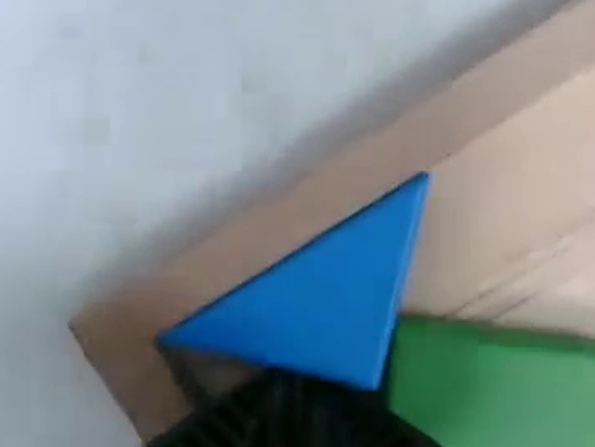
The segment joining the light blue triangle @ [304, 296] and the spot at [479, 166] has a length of 0.035 metres.
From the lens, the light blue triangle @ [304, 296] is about 0.114 metres away.
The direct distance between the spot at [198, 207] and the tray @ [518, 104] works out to 0.052 metres.
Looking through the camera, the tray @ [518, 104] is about 0.112 metres away.
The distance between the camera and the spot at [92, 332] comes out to 0.116 metres.
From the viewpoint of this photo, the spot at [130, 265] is 0.122 metres away.
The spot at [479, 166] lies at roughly 0.118 metres from the camera.
